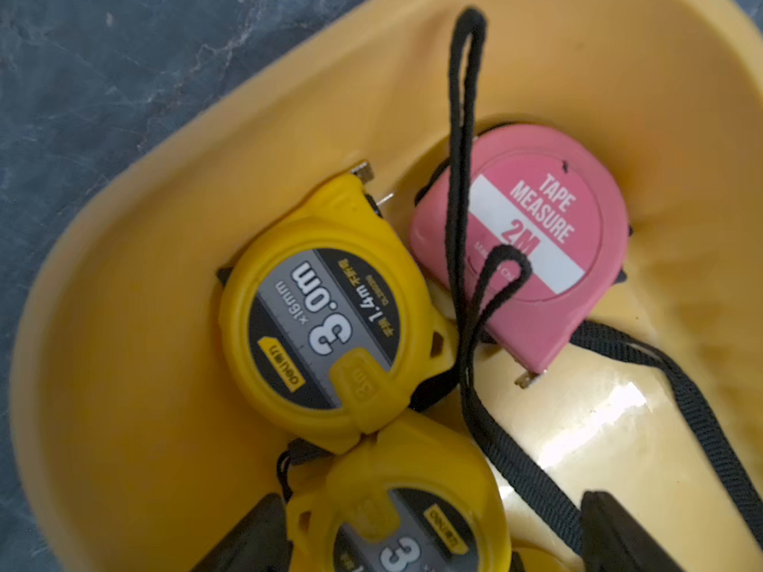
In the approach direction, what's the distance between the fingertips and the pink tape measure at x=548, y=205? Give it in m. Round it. 0.05m
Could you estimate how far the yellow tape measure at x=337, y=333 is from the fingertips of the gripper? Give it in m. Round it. 0.05m
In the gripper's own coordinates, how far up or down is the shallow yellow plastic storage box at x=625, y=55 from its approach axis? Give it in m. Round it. 0.09m up
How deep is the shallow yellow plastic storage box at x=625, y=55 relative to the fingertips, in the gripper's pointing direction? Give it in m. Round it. 0.04m
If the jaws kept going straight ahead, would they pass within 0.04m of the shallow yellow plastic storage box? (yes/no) No
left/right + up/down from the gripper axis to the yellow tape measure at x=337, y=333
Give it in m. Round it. 0.02m to the left; 0.03m up
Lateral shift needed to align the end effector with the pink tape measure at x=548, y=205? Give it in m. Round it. 0.03m to the right
